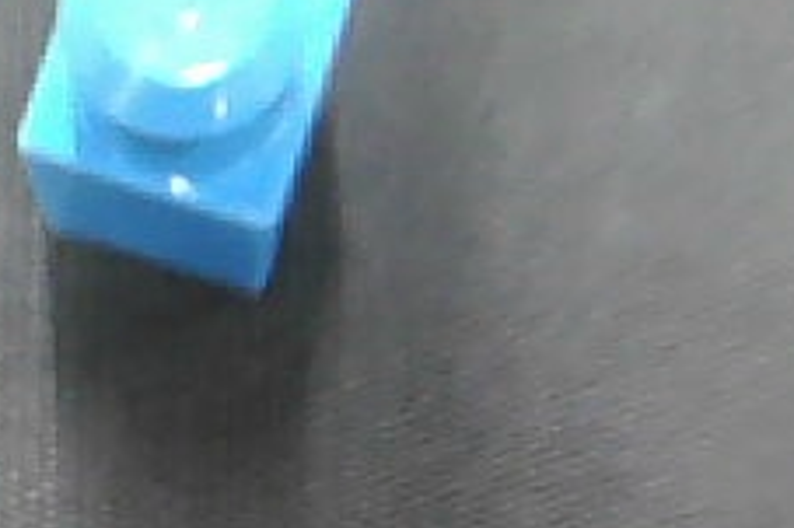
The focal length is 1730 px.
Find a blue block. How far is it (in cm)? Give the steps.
Location: (176, 106)
Edge pixels: (53, 33), (316, 116)
Span in the image = √((316 − 53)² + (116 − 33)²) = 276 px
Actual span ≈ 3.4 cm
Distance from the camera = focal length × actual span / span in the image = 1730 × 3.4 / 276 = 21.3 cm
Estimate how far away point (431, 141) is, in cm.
24.4
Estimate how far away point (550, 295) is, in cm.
24.2
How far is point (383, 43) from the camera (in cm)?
24.5
